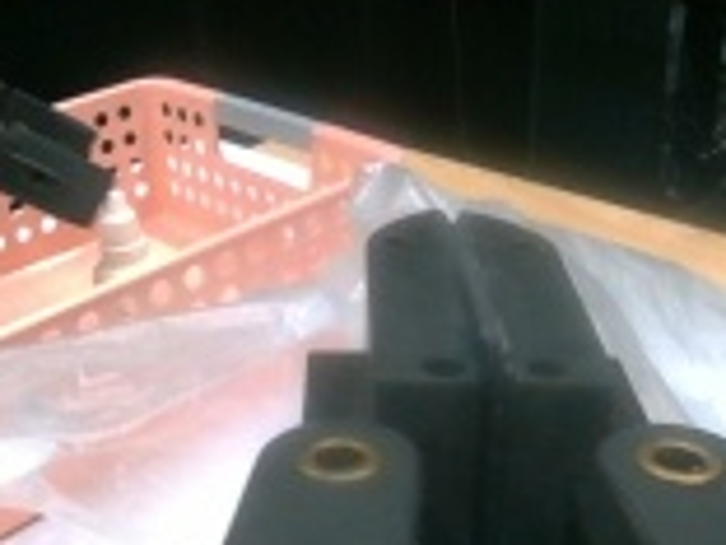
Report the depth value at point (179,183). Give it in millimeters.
roughly 580 millimeters

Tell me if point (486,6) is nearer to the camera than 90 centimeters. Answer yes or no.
no

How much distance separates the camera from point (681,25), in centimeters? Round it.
roughly 178 centimeters

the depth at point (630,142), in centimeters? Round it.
roughly 170 centimeters

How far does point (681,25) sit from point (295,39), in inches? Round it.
roughly 28 inches

